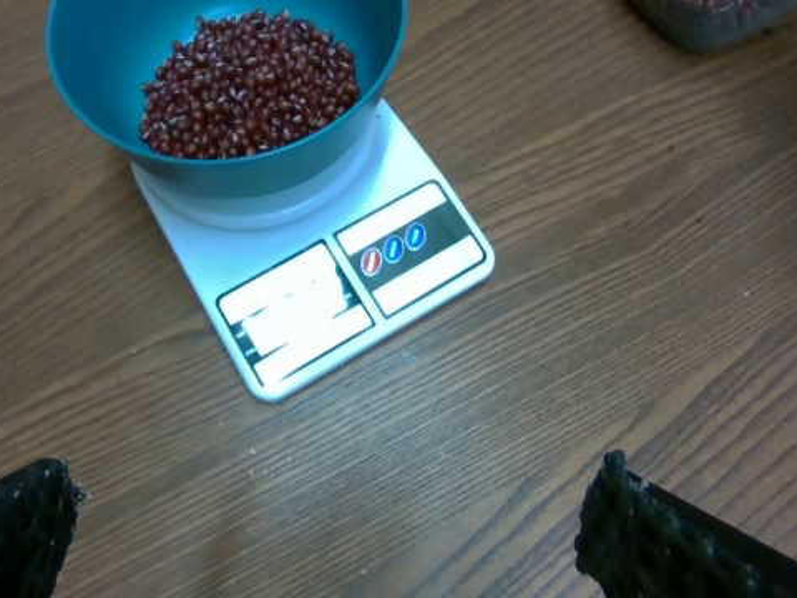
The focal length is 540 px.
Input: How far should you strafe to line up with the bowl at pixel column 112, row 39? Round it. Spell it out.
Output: left: twelve centimetres
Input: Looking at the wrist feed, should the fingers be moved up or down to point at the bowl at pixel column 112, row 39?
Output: up
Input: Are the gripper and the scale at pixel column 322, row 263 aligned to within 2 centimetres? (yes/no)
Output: no
